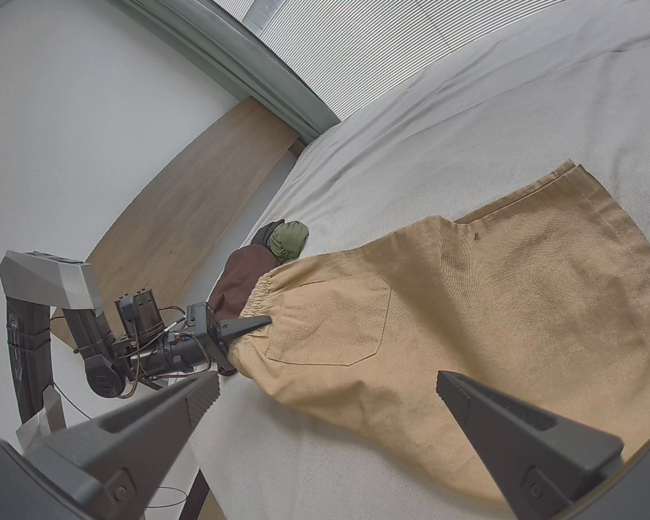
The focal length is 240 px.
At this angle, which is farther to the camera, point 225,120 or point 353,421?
point 225,120

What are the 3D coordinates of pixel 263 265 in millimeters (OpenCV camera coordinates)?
(-147, 12, 560)

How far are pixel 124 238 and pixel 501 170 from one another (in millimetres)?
1111

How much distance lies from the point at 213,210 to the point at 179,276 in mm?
324

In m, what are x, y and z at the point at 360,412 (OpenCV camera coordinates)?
(0.031, 0.135, 0.188)

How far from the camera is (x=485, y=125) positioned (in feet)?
1.03

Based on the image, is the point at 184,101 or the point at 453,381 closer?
the point at 453,381

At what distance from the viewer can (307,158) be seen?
3.669 feet

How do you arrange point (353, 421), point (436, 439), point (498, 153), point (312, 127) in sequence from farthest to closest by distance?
point (312, 127), point (498, 153), point (353, 421), point (436, 439)

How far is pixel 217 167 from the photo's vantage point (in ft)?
3.38

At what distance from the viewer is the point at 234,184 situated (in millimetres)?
1069

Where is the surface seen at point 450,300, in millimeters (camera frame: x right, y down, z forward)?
(106, 35, 187)

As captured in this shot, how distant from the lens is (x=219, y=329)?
280 mm

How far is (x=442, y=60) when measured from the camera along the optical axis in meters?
0.70

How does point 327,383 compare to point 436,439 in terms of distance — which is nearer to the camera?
point 436,439

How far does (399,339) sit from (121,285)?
3.157 feet

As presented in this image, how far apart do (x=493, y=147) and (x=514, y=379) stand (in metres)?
0.30

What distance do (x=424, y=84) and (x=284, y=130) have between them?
2.954ft

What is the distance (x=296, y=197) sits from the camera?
31.78 inches

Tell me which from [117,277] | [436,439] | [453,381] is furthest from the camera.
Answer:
[117,277]

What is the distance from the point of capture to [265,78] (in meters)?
1.06

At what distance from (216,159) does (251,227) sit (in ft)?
1.24

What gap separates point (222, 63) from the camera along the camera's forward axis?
1.00 meters
